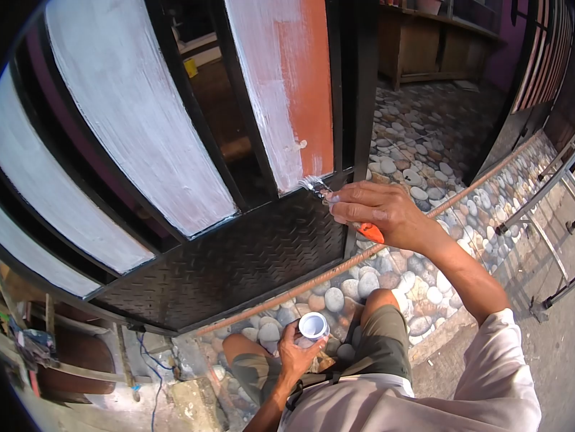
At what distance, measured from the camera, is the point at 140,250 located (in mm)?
307

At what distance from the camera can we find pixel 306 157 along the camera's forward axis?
1.031 feet

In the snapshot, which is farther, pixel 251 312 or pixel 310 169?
pixel 251 312

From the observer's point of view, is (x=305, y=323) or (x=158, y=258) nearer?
(x=158, y=258)

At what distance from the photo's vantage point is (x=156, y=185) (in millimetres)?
240

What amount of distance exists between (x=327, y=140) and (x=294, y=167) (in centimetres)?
6.3

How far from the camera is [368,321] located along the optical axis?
0.571m

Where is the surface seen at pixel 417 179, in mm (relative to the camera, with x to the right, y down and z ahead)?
(600, -173, 891)

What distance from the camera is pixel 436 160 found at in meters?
0.938

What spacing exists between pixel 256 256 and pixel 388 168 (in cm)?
79.2

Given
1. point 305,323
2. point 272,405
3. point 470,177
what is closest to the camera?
point 272,405

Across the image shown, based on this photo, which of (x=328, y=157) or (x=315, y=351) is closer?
(x=328, y=157)

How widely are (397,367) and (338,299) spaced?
0.331 metres

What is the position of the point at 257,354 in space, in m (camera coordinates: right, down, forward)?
(-0.099, 0.414, 0.571)

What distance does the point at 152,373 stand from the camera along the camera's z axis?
2.358 ft

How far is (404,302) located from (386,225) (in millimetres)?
645

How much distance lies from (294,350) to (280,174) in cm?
33.7

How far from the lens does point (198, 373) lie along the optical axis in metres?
0.683

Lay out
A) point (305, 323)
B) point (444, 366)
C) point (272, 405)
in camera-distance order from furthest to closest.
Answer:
point (444, 366) → point (305, 323) → point (272, 405)

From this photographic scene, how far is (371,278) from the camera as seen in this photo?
730mm

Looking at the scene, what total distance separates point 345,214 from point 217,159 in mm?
166

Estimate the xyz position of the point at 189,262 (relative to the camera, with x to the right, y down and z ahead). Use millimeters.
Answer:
(-188, 86, 388)

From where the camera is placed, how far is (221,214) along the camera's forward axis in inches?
13.27
